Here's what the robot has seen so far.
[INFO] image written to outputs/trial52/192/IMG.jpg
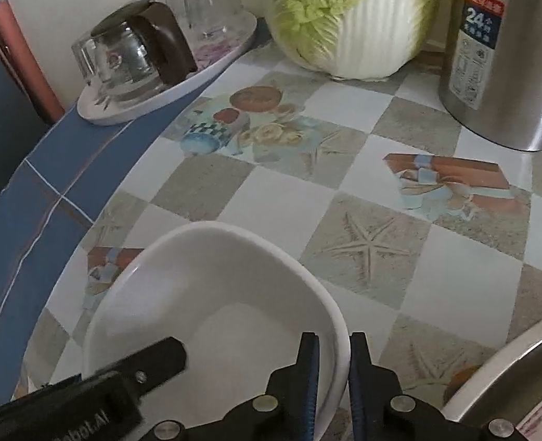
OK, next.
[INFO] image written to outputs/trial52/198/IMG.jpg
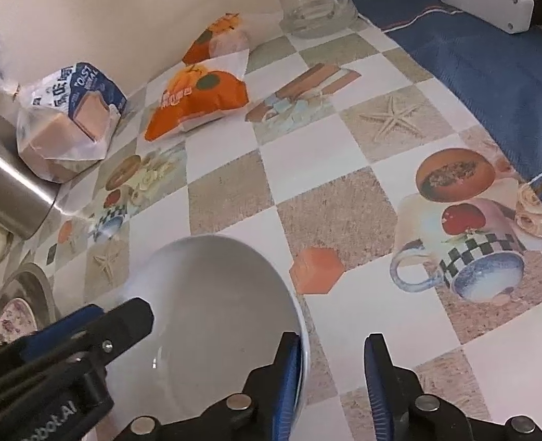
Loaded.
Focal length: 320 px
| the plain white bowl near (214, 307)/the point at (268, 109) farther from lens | The point at (268, 109). |
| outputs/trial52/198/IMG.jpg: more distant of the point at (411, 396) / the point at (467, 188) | The point at (467, 188). |
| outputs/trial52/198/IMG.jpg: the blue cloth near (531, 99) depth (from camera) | 174 mm. |
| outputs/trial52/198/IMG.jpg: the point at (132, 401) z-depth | 149 mm. |
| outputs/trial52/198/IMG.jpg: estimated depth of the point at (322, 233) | 187 mm. |
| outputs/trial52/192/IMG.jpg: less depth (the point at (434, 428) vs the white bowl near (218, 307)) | The point at (434, 428). |
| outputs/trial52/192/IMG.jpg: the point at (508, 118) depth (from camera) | 189 mm. |
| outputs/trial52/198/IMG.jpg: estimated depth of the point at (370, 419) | 126 mm. |
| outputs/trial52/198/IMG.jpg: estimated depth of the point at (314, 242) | 187 mm. |
